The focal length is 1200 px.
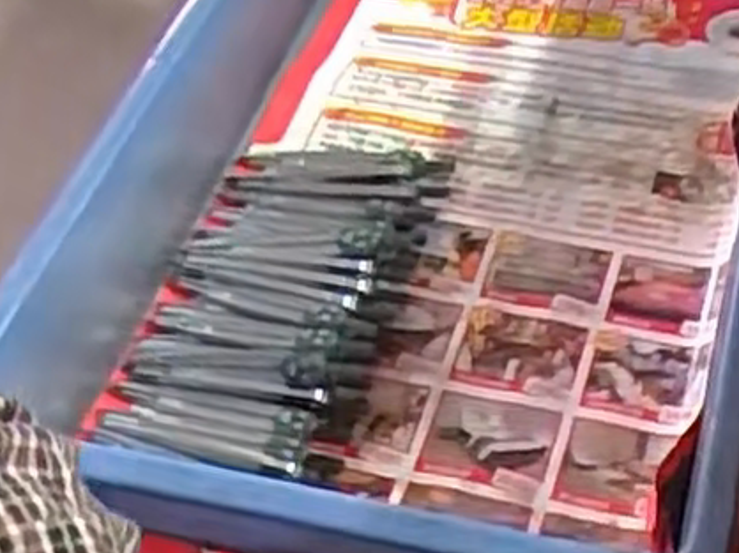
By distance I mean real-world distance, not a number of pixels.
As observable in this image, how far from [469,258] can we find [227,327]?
0.116 metres

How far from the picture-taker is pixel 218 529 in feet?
1.447

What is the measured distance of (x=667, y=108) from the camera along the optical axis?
0.618m

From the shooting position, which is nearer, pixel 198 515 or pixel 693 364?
pixel 198 515

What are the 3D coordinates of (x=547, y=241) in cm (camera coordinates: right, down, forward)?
(8.5, -1.7, 57.1)

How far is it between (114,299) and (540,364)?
203 millimetres

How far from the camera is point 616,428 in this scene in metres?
0.494

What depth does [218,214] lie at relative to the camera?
59.9 centimetres

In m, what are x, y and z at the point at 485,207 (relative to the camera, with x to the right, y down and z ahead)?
(0.056, -0.033, 0.583)

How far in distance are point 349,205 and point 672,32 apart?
208 mm

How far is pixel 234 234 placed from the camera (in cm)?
58.6

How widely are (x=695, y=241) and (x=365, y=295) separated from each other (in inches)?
6.16

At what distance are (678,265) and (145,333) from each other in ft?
0.809

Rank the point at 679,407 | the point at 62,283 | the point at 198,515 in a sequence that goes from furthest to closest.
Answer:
the point at 62,283, the point at 679,407, the point at 198,515

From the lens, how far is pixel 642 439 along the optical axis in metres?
0.489

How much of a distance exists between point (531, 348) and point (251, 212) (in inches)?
6.25

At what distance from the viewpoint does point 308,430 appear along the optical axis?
50.7 centimetres

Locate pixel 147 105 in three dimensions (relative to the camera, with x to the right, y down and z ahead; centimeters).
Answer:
(-10.9, -8.4, 61.6)

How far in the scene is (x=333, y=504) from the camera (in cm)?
39.7

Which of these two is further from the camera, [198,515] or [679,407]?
[679,407]

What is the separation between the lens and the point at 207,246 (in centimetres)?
58.3

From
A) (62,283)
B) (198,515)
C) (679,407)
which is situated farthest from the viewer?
(62,283)
